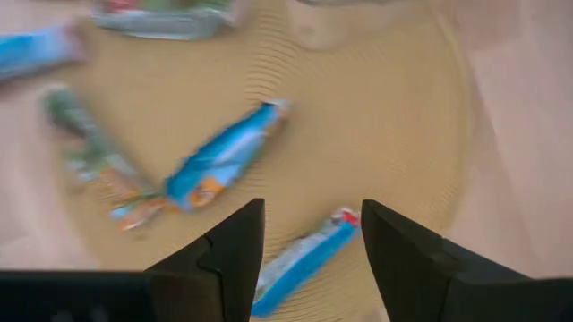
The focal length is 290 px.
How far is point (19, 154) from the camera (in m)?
0.26
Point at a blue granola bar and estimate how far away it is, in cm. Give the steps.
Pixel: (302, 260)
Edge pixels: (288, 247), (314, 274)
Span in the image = sqrt((314 - 288)^2 + (274 - 247)^2) = 37 px
Physical span: about 2.9 cm
Depth = focal length * physical span / span in the image = 290 * 2.9 / 37 = 22.7 cm
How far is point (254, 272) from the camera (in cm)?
8.2
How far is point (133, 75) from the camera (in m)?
0.25
